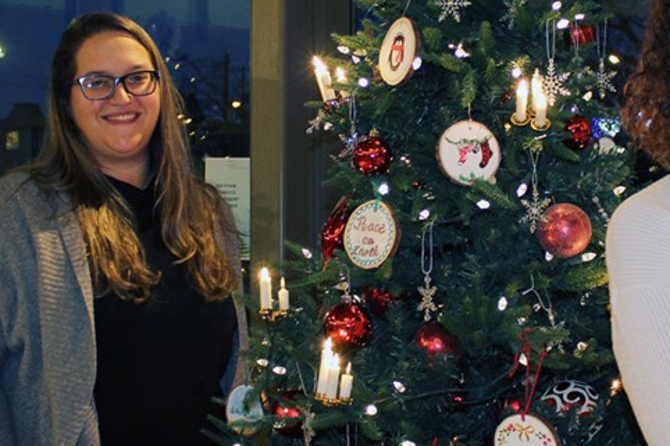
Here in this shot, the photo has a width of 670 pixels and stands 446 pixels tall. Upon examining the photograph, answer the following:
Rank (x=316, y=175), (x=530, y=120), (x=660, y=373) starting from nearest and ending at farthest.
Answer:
(x=660, y=373), (x=530, y=120), (x=316, y=175)

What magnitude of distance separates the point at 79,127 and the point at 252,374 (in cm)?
70

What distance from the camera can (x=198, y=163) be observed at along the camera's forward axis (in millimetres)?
3735

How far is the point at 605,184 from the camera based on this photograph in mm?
2327

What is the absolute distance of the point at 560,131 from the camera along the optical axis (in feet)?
7.58

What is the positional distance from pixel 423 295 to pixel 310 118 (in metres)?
1.47

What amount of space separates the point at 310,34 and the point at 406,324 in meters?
1.58

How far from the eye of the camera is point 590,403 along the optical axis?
2253 mm

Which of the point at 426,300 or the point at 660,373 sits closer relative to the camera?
the point at 660,373

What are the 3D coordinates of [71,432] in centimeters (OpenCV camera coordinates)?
(-56, 44, 231)

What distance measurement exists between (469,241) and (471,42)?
421 mm

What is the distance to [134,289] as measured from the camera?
8.08ft

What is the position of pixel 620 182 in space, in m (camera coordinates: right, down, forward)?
(0.60, -0.08, 2.37)

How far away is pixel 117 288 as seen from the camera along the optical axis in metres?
2.44

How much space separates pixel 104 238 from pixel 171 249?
171 mm

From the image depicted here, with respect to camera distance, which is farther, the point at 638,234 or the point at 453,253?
the point at 453,253

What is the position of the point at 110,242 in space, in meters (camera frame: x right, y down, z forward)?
(-0.50, 0.04, 2.47)

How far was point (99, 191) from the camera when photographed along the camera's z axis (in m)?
2.53

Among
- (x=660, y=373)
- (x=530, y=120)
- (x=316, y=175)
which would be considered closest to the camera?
(x=660, y=373)

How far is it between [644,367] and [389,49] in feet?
3.50

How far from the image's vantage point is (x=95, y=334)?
2.40 metres

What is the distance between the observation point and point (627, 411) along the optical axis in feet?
7.51

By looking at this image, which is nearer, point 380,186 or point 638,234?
point 638,234
